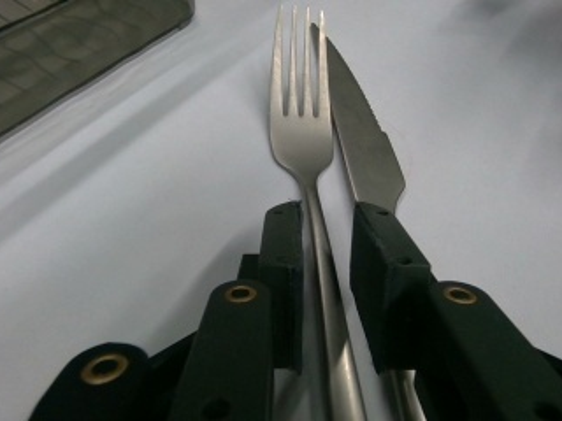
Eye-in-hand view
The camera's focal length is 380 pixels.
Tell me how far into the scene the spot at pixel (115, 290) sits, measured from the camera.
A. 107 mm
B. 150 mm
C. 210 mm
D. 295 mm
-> A. 107 mm
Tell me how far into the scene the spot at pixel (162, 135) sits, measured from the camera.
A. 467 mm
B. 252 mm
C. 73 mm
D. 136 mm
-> D. 136 mm
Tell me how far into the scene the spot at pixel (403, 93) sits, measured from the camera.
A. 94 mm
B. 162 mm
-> B. 162 mm
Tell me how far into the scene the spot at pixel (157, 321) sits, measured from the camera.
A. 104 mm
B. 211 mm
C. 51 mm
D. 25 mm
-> A. 104 mm
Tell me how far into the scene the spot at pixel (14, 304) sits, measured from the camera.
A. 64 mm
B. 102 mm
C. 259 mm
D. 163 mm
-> B. 102 mm
